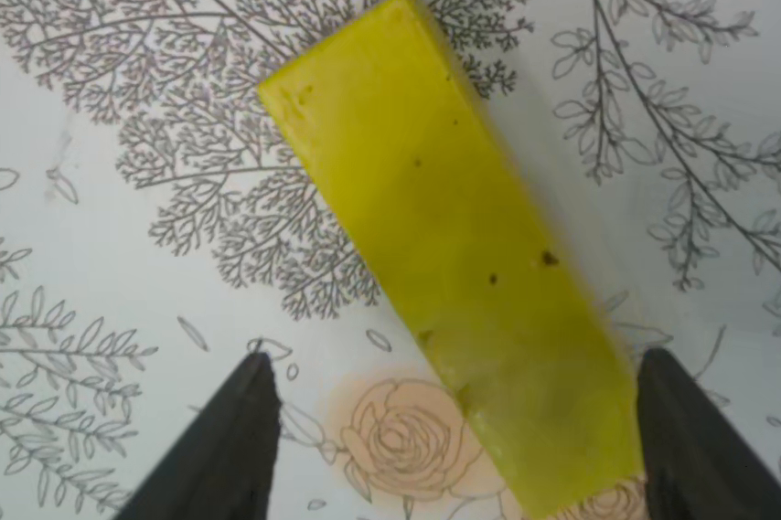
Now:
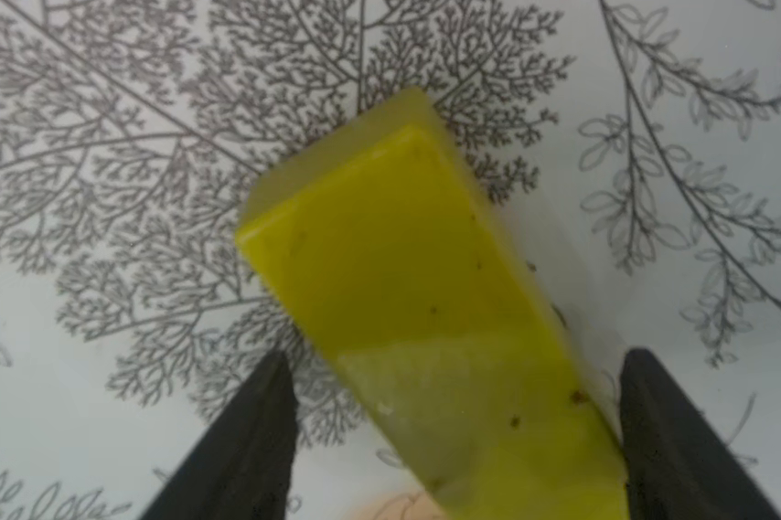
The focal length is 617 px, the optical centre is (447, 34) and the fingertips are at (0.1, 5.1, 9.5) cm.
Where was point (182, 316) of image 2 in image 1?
[212, 176]
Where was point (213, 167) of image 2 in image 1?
[246, 45]
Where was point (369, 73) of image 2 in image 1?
out of view
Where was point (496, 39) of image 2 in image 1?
out of view
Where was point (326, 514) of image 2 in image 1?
[318, 388]
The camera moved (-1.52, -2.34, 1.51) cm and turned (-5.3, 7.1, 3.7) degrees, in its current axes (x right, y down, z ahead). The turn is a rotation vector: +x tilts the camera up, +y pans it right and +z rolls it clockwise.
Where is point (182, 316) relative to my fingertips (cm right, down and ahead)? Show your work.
Same point in image 1: (212, 176)
Lens distortion: small
Corrected for the turn = (212, 176) rotated by (5.3, -7.1, -3.7) degrees = (133, 141)
Disparity in y = 141 − 316 = -175 px
Pixels from centre = 141 − 34 = 107 px
Depth = (focal length × move down − pixels from centre × move ahead) / disparity = (617 × (-2.34) − 107 × 1.51) / (-175) = (-1443.78 − 161.57) / (-175) = -1605.35 / (-175) = 9.2 cm
Right of the camera ≈ -3.9 cm
Down from the camera ≈ 3.9 cm
Offset = (right, down, depth) − fingertips = (-3.9, 3.9, 9.2) − (0.1, 5.1, 9.5) = (-4.0, -1.2, -0.3) cm
Would closing now pinch that exact spot? maybe
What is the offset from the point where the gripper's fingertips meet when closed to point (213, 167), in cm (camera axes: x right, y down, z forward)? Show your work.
Same point in image 1: (246, 45)
Lens distortion: small
Corrected for the turn = (246, 45) rotated by (5.3, -7.1, -3.7) degrees = (156, 3)
Disparity in y = 3 − 167 = -164 px
Pixels from centre = 3 − 34 = -31 px
Depth = (focal length × move down − pixels from centre × move ahead) / disparity = (617 × (-2.34) − (-31) × 1.51) / (-164) = (-1443.78 − (-46.81)) / (-164) = -1396.97 / (-164) = 8.5 cm
Right of the camera = (x − centre x) × depth / focal length = (213 − 447) × 8.5 / 617 = -3.2 cm
Down from the camera = (y − centre y) × depth / focal length = (167 − 34) × 8.5 / 617 = 1.8 cm
Offset = (right, down, depth) − fingertips = (-3.2, 1.8, 8.5) − (0.1, 5.1, 9.5) = (-3.3, -3.3, -1.0) cm
Would closing now pinch that exact spot? no
